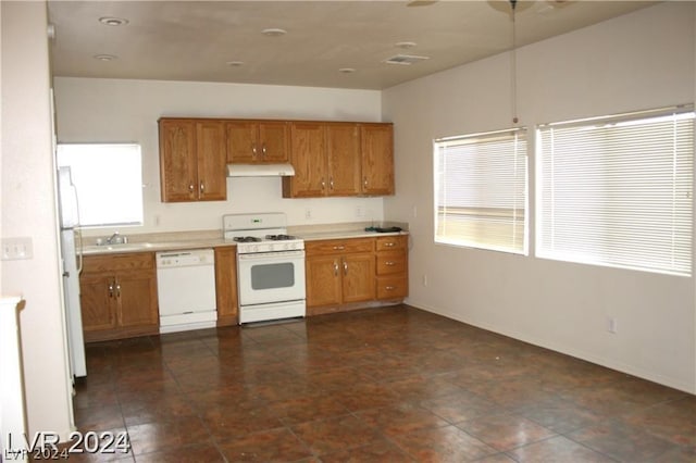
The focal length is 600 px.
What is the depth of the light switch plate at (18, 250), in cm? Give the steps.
Opposite edges: (0, 248), (33, 248)
Actual size: about 18.8 cm
Size in pixels = 33 - 0 = 33 px
Distance = focal length * actual size / size in pixels = 600 * 18.8 / 33 = 341.8 cm
